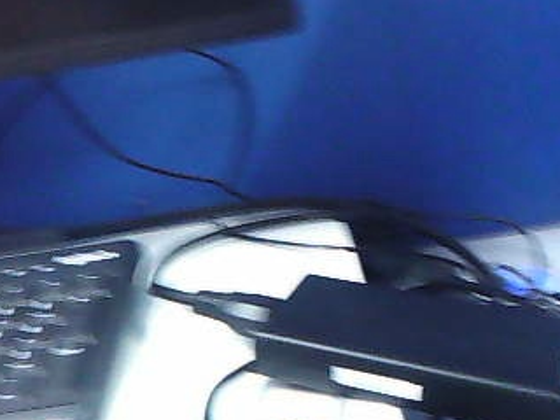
Find the distance between pixel column 203, row 389 and the camera. Use cm.
About 36 cm.
Which of these two is further from the camera: pixel column 354, row 399, pixel column 319, row 258?
Pixel column 319, row 258.
What's the z-distance of pixel column 263, row 385 from the camera (cm)?
About 35 cm.
